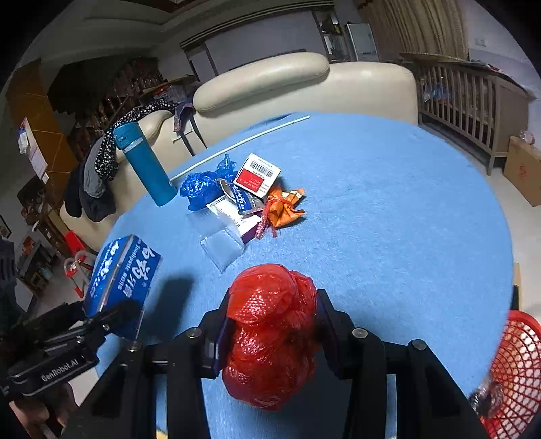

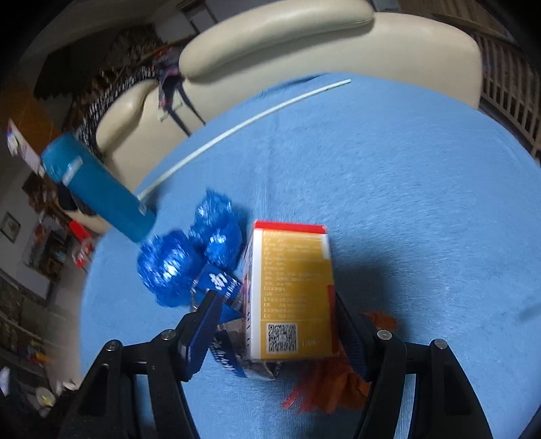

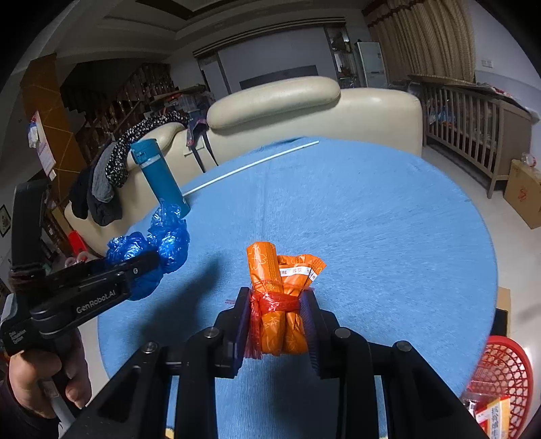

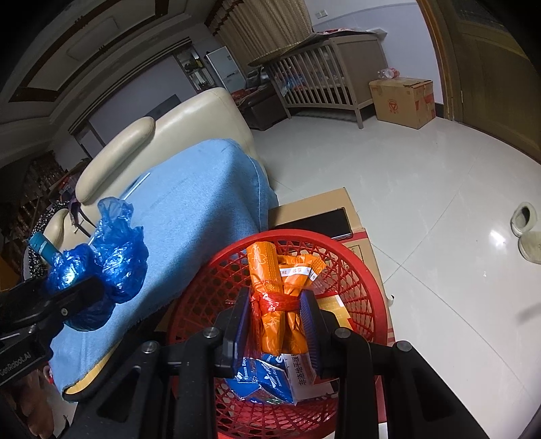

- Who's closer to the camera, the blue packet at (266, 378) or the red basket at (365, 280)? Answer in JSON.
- {"value": "red basket"}
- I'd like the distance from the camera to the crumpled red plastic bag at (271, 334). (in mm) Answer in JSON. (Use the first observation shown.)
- {"value_mm": 85}
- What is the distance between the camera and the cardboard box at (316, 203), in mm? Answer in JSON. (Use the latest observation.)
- {"value_mm": 449}
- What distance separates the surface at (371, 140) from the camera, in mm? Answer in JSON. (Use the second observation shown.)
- {"value_mm": 221}
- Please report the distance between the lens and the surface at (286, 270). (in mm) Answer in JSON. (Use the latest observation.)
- {"value_mm": 127}
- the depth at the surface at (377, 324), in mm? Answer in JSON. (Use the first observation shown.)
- {"value_mm": 146}
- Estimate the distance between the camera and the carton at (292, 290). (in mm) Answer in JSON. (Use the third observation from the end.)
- {"value_mm": 107}
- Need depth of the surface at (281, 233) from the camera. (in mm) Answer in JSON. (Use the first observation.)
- {"value_mm": 257}
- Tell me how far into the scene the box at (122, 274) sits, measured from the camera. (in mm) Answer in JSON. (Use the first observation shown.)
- {"value_mm": 143}
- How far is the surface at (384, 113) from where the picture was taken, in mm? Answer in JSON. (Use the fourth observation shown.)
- {"value_mm": 1383}
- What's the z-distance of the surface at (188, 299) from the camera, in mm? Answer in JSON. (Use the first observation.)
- {"value_mm": 227}
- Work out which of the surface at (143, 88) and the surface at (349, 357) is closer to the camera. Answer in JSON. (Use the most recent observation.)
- {"value": "surface at (349, 357)"}
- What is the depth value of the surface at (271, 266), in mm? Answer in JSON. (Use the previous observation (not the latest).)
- {"value_mm": 122}
